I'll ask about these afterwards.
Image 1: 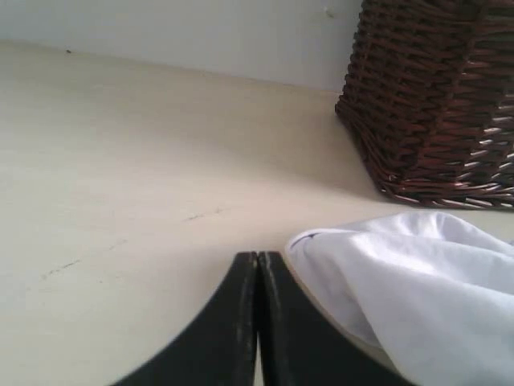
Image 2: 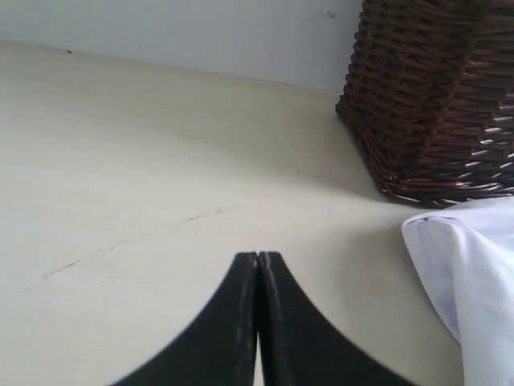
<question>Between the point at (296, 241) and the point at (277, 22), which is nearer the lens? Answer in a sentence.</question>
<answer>When the point at (277, 22) and the point at (296, 241) are compared by distance to the camera, the closer is the point at (296, 241).</answer>
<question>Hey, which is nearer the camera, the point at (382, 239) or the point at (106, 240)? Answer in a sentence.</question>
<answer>In this photo, of the point at (382, 239) and the point at (106, 240), the one closer to the camera is the point at (106, 240).</answer>
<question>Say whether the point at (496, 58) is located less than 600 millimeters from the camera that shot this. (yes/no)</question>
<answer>Yes.</answer>
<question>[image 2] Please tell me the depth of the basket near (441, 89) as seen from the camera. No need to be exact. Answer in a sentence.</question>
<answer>The estimated depth of the basket near (441, 89) from the camera is 375 millimeters.</answer>
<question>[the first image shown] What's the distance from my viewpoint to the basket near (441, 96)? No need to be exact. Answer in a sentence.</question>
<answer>From the look of it, the basket near (441, 96) is 378 millimeters from the camera.</answer>
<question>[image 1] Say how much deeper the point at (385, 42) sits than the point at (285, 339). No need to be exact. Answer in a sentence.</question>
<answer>The range offset of the point at (385, 42) beyond the point at (285, 339) is 380 millimeters.</answer>
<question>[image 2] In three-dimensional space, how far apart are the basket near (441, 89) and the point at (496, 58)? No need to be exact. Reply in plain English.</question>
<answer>Straight-line distance, the basket near (441, 89) to the point at (496, 58): 49 millimeters.</answer>
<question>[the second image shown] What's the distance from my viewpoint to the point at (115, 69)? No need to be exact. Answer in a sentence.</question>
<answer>Measured from the camera, the point at (115, 69) is 618 millimeters away.</answer>
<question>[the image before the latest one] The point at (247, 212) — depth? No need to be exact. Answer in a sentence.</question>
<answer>From the lens, the point at (247, 212) is about 400 millimeters away.</answer>
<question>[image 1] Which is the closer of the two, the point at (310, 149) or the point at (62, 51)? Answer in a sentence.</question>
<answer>Between the point at (310, 149) and the point at (62, 51), the one that comes first in depth is the point at (310, 149).</answer>
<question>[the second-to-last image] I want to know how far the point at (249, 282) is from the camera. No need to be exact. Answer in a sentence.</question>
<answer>The point at (249, 282) appears at a camera distance of 95 millimeters.</answer>
